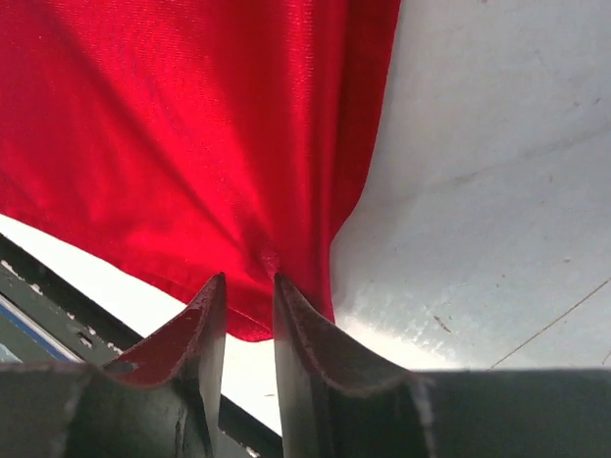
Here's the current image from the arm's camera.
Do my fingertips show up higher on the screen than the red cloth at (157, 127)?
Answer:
no
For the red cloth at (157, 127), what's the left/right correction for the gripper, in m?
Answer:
left by 0.031 m
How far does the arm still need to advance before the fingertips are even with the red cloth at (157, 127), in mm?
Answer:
36 mm
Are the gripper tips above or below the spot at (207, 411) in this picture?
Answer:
above
